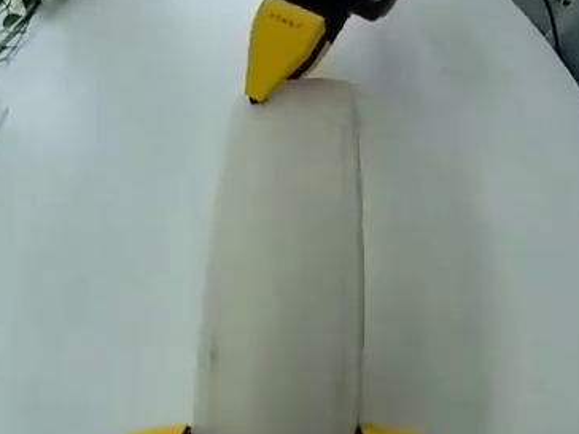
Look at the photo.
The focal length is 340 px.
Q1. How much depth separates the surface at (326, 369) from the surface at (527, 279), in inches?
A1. That's about 1 in.

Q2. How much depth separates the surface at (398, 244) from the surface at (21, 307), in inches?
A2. That's about 1 in.

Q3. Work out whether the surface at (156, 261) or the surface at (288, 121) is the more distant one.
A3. The surface at (156, 261), it's more distant.

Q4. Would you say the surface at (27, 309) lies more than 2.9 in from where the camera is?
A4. Yep.

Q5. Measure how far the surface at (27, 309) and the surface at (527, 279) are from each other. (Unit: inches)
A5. Estimated: 11 in.

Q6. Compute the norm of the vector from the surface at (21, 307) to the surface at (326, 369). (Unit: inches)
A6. The distance is about 8 in.

